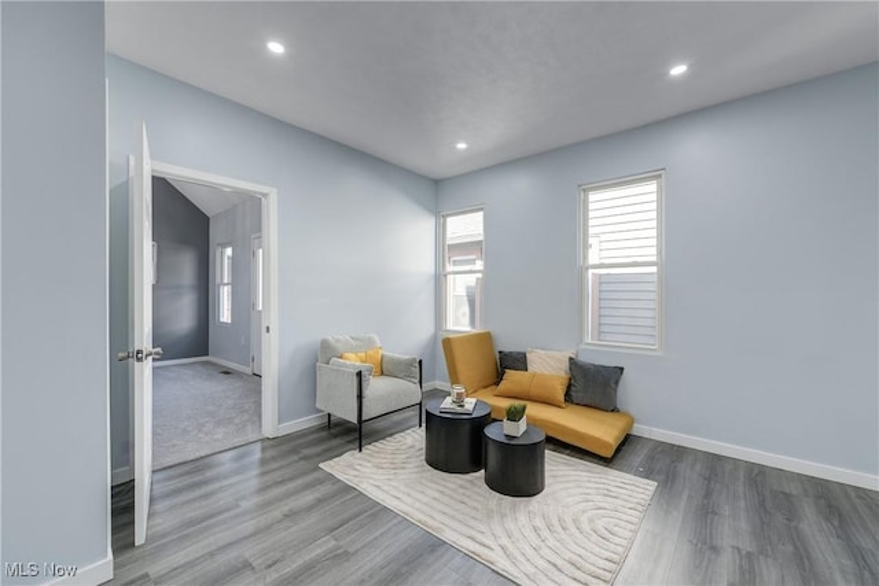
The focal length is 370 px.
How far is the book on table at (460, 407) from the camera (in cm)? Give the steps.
Edge pixels: (440, 404), (475, 406)
Real size: about 27.3 cm
Size in pixels = sqrt((475 - 440)^2 + (406 - 404)^2) = 35 px
Depth = focal length * real size / size in pixels = 370 * 27.3 / 35 = 288.6 cm
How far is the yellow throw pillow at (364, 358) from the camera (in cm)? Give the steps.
Edge pixels: (340, 358), (383, 352)
Real size: about 42.1 cm
Size in pixels = sqrt((383 - 340)^2 + (358 - 352)^2) = 43 px
Depth = focal length * real size / size in pixels = 370 * 42.1 / 43 = 362.3 cm
